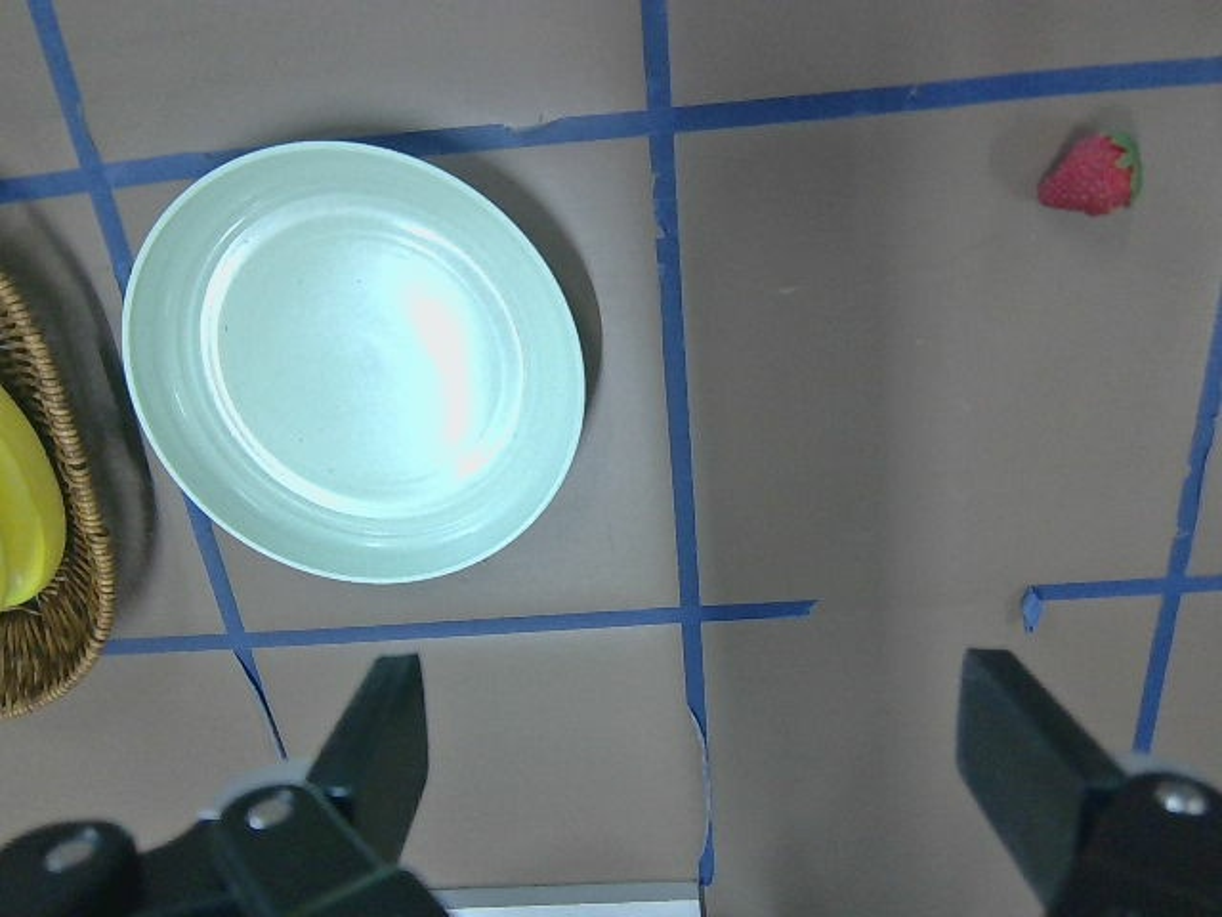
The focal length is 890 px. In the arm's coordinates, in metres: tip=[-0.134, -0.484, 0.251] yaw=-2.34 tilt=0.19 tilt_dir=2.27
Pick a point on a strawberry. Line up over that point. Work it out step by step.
Strawberry: at (1096, 180)
Where the gripper would land: (674, 321)
Offset right in the picture ≈ 0.159 m
Offset up in the picture ≈ 0.059 m
Picture right, in the arm's axes = (cos(yaw), sin(yaw)) = (cos(-2.34), sin(-2.34)) = (-0.696, -0.718)
Picture up, in the arm's axes = (-sin(yaw), cos(yaw)) = (0.718, -0.696)
Move = offset right · picture right + offset up · picture up = 0.159 · (-0.696, -0.718) + 0.059 · (0.718, -0.696) = (-0.068, -0.155) m
Target = tip + move = (-0.134, -0.484) + (-0.068, -0.155) = (-0.202, -0.639) m
Length of the move = √((-0.068)² + (-0.155)²) = 0.169 m
Already lined up (within 0.02 m)? 0.169 ≥ 0.02, so no
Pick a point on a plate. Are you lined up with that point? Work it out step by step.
Plate: at (354, 352)
Where the gripper would land: (674, 321)
Offset right in the picture ≈ -0.140 m
Offset up in the picture ≈ -0.010 m
Picture right, in the arm's axes = (cos(yaw), sin(yaw)) = (cos(-2.34), sin(-2.34)) = (-0.696, -0.718)
Picture up, in the arm's axes = (-sin(yaw), cos(yaw)) = (0.718, -0.696)
Move = offset right · picture right + offset up · picture up = -0.140 · (-0.696, -0.718) + (-0.010) · (0.718, -0.696) = (0.090, 0.107) m
Target = tip + move = (-0.134, -0.484) + (0.090, 0.107) = (-0.044, -0.377) m
Length of the move = √(0.090² + 0.107²) = 0.140 m
Lined up (within 0.02 m)? 0.140 ≥ 0.02, so no
